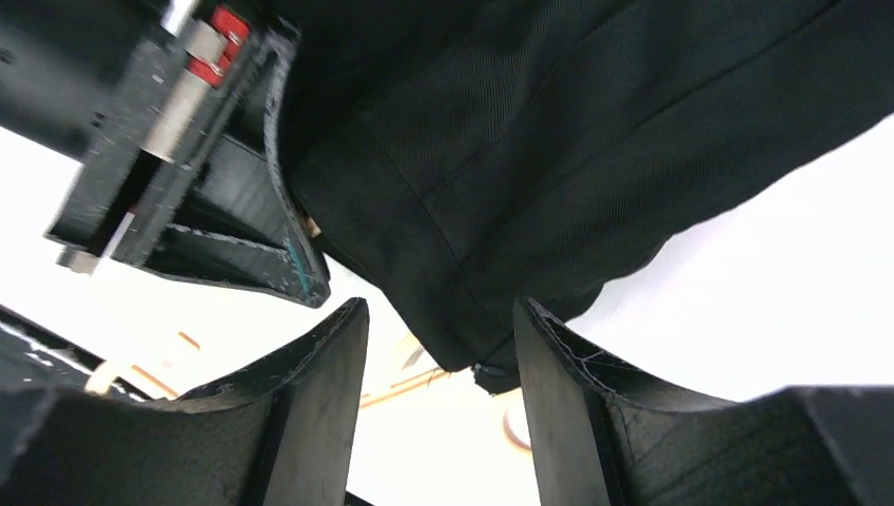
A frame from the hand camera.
Operator: From the wrist camera view, how far is the plain black garment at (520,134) from the fingertips?
Robot: 0.099 meters.
